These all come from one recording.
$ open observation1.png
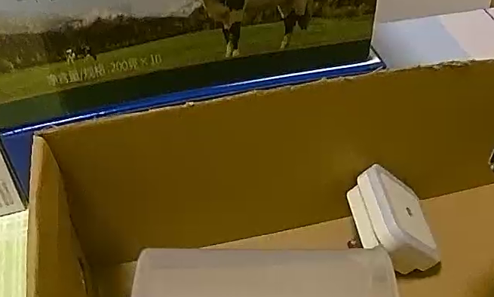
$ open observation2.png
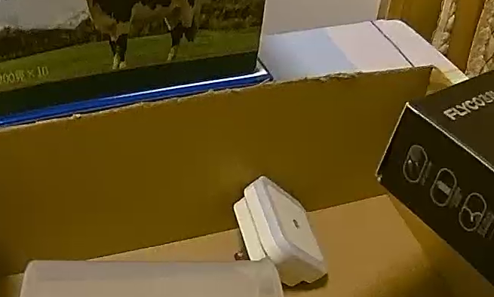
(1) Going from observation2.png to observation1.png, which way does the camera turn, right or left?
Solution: left
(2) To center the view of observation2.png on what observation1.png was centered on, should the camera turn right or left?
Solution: left
